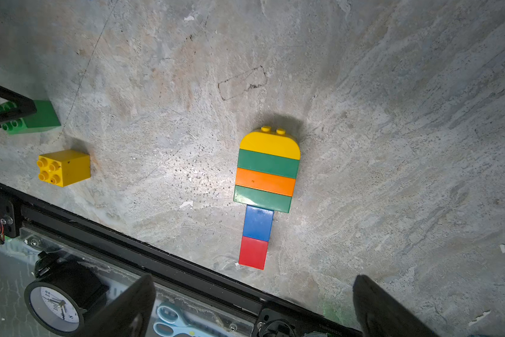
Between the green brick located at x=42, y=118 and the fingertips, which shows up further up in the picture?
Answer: the green brick located at x=42, y=118
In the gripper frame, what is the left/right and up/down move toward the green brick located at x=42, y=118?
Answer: 27.1 centimeters to the left and 3.2 centimeters up
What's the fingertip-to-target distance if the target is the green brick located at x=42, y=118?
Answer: 33.5 centimeters
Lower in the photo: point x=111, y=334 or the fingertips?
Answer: point x=111, y=334
